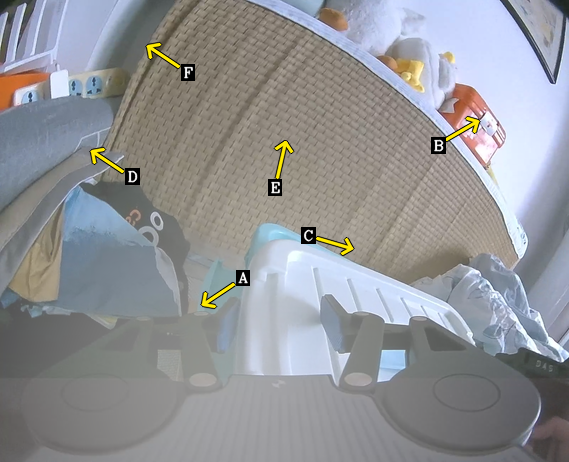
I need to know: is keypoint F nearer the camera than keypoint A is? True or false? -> False.
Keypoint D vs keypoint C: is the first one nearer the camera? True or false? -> True.
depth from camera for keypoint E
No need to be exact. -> About 39 centimetres.
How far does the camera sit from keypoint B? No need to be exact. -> About 43 centimetres.
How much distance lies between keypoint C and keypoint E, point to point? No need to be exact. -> My estimate is 23 centimetres.
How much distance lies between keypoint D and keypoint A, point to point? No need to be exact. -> Around 23 centimetres, point to point.
